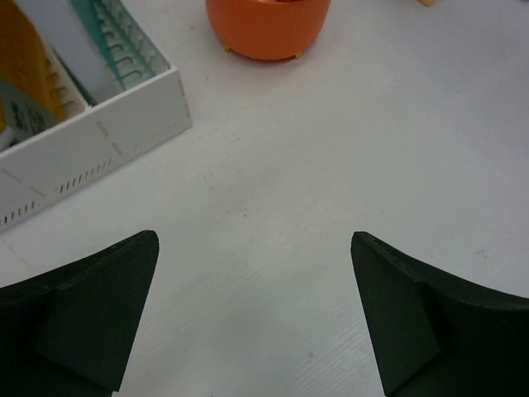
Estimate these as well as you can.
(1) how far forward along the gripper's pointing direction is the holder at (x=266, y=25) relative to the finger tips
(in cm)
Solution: Around 27.0 cm
